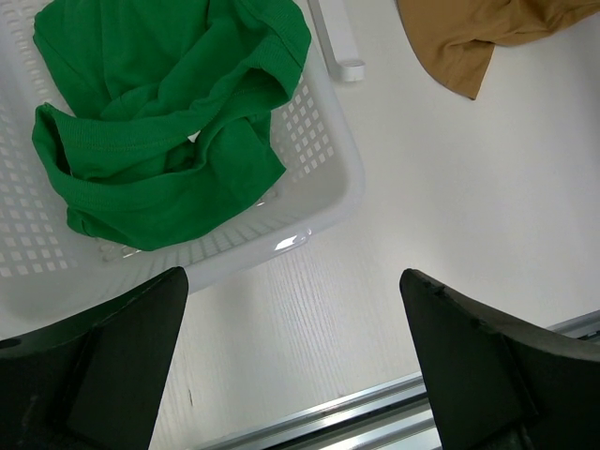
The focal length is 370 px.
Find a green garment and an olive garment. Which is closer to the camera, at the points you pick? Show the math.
Green garment: at (148, 72), depth: about 30.1 cm
Olive garment: at (455, 35), depth: about 41.5 cm
Compare the depths: 30.1 < 41.5
Closer: green garment
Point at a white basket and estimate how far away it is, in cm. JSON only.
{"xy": [59, 272], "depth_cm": 28.1}
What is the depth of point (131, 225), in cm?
30.1
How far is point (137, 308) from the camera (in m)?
0.102
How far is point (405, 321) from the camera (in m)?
0.378
